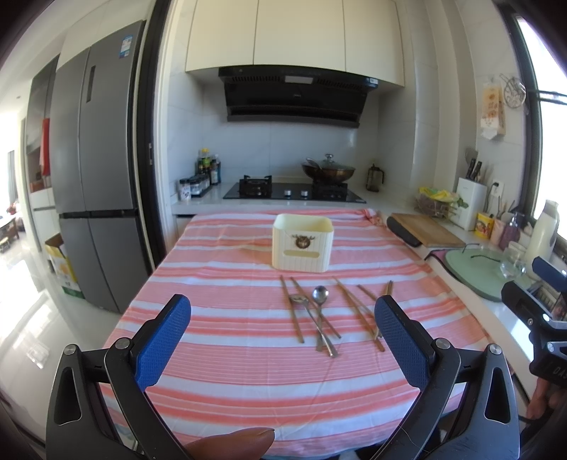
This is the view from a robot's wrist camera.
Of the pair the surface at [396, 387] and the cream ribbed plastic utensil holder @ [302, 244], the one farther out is the cream ribbed plastic utensil holder @ [302, 244].
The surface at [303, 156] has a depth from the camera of 145.0 cm.
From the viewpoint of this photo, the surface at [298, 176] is 150.7 cm away.
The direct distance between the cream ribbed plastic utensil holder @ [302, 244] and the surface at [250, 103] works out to 105.6 cm.
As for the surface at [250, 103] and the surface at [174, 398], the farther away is the surface at [250, 103].
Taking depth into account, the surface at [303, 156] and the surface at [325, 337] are 129.9 cm apart.
